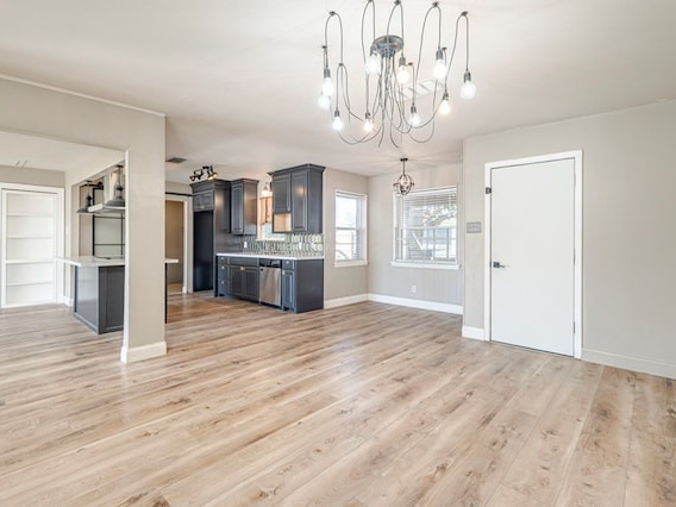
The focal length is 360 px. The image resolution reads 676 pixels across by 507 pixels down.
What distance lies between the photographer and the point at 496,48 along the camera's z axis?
2.45m

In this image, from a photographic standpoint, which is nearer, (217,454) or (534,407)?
(217,454)

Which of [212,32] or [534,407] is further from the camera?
[534,407]

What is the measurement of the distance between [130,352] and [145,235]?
3.84 feet

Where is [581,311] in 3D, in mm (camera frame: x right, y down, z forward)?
(2527, 600, 3786)

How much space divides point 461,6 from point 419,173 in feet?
14.7

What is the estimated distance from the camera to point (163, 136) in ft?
12.2

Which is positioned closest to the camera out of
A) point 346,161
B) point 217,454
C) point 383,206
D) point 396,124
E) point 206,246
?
point 217,454

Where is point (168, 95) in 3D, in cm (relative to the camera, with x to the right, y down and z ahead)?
(-153, -142, 323)

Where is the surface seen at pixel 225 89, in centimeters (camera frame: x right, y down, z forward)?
(-98, -143, 313)

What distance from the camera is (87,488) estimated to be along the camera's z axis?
5.72ft

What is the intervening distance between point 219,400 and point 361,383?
1153 mm

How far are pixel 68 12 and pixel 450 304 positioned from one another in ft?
18.9

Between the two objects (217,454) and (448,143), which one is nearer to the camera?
(217,454)

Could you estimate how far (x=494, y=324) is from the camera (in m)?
4.40

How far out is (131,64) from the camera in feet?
8.78

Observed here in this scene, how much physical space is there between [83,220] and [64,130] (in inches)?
171

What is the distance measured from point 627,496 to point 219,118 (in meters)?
4.29

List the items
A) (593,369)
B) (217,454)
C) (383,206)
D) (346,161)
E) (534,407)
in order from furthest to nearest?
(383,206), (346,161), (593,369), (534,407), (217,454)

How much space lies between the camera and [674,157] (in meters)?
3.33

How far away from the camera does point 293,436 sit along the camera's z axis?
7.38ft

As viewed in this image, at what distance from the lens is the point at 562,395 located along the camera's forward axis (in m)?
2.91

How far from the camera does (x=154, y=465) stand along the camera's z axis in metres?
1.93
